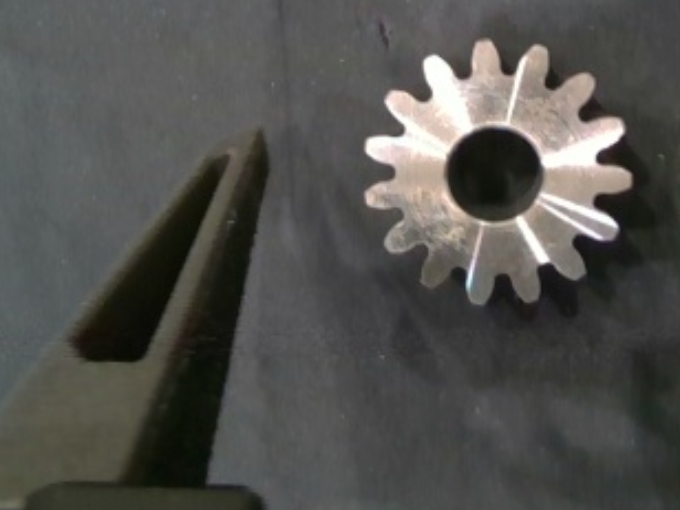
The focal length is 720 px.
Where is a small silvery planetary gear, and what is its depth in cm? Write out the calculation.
Location: (502, 177)
Opposite edges: (395, 168), (631, 177)
Span in pixels = √((631 − 395)² + (177 − 168)²) = 236 px
Real span ≈ 3.9 cm
Depth = focal length × real span ÷ span in pixels = 720 × 3.9 ÷ 236 = 11.9 cm
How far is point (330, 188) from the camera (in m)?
0.141
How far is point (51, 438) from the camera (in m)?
0.067
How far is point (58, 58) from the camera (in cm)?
14.5
